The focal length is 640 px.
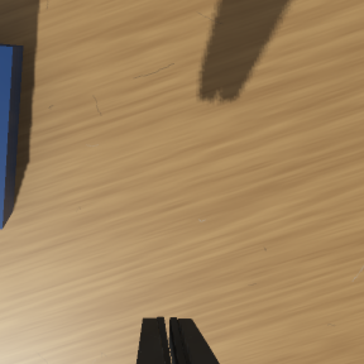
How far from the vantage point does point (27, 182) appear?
17.1 cm

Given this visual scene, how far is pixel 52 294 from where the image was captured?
0.586 feet

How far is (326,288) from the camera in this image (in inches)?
7.31

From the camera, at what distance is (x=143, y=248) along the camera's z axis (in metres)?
0.178

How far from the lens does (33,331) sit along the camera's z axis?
0.181 metres

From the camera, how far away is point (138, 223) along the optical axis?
0.176m

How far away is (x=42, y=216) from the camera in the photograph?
0.569 feet

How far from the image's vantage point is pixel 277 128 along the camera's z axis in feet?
0.571
